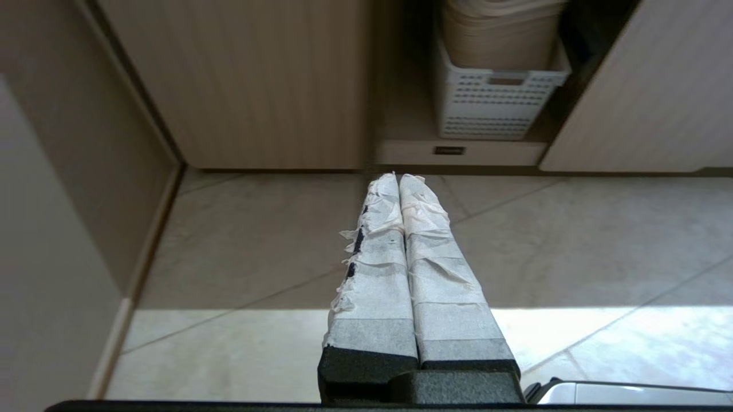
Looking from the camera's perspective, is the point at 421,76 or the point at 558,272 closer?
the point at 558,272

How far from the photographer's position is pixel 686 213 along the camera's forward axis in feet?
2.987

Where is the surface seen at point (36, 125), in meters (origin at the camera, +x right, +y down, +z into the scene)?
(-0.453, -0.117, 0.507)

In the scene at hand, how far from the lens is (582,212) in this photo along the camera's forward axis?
2.976 ft

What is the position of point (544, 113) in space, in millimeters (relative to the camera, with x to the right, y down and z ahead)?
(446, -245, 927)

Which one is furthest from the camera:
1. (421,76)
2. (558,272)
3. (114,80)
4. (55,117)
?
(421,76)

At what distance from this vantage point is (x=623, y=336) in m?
0.735

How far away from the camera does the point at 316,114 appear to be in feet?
2.460

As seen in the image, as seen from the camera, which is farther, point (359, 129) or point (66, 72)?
point (359, 129)

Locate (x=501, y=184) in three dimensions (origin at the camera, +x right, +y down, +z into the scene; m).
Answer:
(0.346, -0.067, 0.949)

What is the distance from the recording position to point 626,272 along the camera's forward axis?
2.678 feet

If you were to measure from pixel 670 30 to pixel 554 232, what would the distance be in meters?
0.442

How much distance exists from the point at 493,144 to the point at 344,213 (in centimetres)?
38.7

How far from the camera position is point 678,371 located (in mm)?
699

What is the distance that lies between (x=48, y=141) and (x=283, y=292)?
1.506 feet

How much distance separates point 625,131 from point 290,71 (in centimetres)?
72.0

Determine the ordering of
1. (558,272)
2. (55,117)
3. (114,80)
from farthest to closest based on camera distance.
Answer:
(558,272) > (114,80) > (55,117)

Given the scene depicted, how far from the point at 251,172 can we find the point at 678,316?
1.006m

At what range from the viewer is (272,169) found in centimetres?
94.6

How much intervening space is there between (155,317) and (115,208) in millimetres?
226

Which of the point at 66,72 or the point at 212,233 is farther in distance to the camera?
the point at 212,233

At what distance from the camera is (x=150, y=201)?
0.801 m

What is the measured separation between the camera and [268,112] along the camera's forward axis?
744 millimetres
